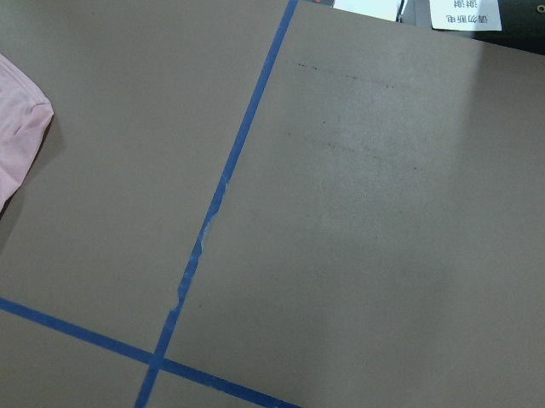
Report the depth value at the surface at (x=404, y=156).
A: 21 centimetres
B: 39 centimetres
B
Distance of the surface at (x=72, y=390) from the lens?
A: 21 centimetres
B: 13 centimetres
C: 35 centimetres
C
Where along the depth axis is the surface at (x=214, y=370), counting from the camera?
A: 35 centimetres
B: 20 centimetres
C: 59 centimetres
A
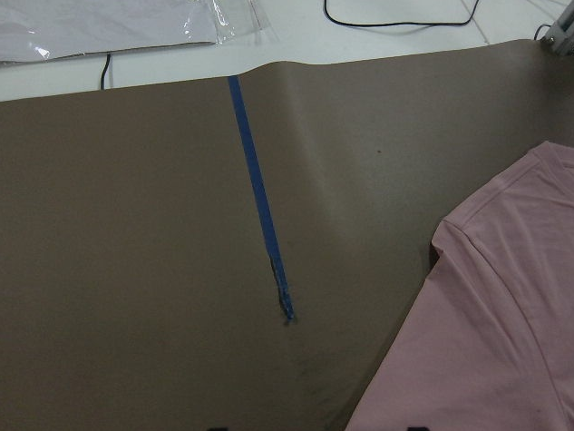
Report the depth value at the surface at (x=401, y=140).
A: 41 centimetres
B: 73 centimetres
A
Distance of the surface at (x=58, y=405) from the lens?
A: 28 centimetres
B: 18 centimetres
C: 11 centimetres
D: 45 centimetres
A
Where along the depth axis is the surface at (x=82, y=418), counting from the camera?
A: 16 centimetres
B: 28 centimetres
B
